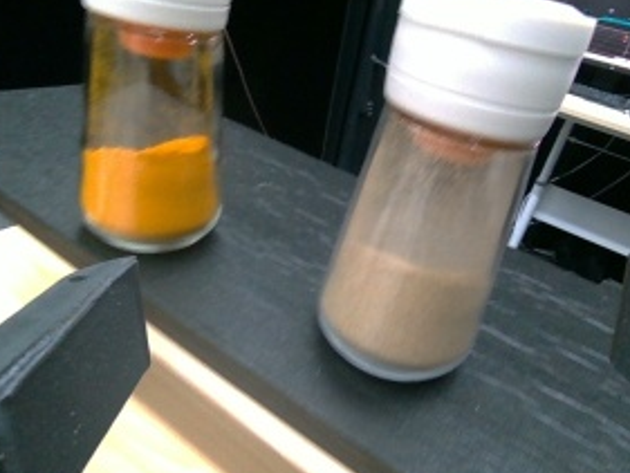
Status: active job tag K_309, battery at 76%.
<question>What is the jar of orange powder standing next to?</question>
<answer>It is standing next to a jar of light brown powder.</answer>
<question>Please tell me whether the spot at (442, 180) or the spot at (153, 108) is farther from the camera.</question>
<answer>The spot at (153, 108).</answer>
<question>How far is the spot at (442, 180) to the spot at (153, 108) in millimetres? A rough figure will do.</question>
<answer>Approximately 109 mm.</answer>
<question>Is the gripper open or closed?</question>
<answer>The gripper is open, with its dark fingers apart at the edges of the view.</answer>
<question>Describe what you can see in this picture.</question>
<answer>Two glass jars with white lids, one holding orange powder and the other light brown powder, stand on a dark surface, with dark gripper fingers at the edges and part of a white desk in the background.</answer>
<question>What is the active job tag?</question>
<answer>The active job tag is K_309.</answer>
